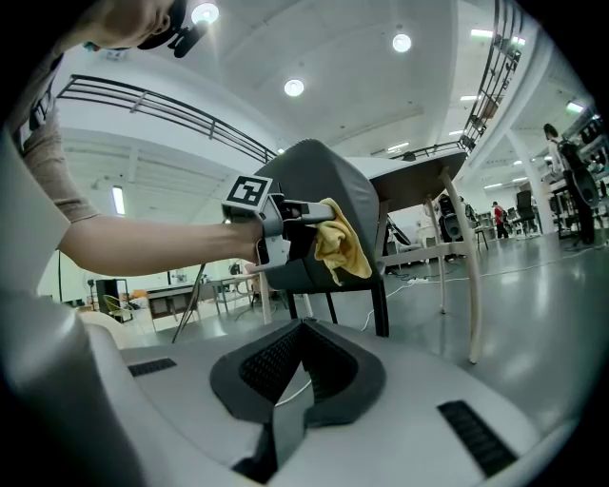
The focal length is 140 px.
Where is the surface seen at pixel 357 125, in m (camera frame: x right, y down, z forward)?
(2.466, -5.648, 5.247)

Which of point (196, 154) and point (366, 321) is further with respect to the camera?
point (196, 154)

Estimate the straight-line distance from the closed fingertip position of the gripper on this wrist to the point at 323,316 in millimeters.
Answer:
1259

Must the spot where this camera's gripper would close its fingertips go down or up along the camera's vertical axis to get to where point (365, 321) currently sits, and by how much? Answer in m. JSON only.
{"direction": "down", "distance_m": 0.475}

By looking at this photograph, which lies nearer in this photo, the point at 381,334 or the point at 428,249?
the point at 381,334

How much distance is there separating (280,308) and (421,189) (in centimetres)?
169.4

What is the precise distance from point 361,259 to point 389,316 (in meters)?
0.93

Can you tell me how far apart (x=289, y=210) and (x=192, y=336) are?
5.029ft

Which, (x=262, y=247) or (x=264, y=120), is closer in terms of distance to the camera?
(x=262, y=247)

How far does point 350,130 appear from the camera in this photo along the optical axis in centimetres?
559.6

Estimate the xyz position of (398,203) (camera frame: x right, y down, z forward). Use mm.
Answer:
(524, -245, 699)

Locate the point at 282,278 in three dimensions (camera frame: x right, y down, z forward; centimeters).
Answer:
(-7.4, 10.6, 47.7)

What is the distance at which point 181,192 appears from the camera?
2719mm

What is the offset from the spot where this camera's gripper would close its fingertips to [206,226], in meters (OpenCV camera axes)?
(-0.152, -0.086, 0.101)

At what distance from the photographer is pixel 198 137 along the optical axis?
171.3 cm

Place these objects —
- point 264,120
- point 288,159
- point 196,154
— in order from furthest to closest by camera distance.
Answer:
point 264,120
point 196,154
point 288,159

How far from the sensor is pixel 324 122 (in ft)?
16.55

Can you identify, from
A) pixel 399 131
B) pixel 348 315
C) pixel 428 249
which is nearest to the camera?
pixel 428 249

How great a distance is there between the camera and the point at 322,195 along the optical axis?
34.2 centimetres

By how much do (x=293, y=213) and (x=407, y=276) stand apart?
2.34 m

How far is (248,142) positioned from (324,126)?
13.780 ft

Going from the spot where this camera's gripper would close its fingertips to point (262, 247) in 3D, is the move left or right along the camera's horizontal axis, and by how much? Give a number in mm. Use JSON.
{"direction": "left", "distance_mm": 59}

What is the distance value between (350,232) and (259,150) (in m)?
4.05

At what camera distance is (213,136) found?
2.15 meters

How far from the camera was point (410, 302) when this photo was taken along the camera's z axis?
3.222ft

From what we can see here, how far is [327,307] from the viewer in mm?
1437

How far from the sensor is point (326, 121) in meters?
5.00
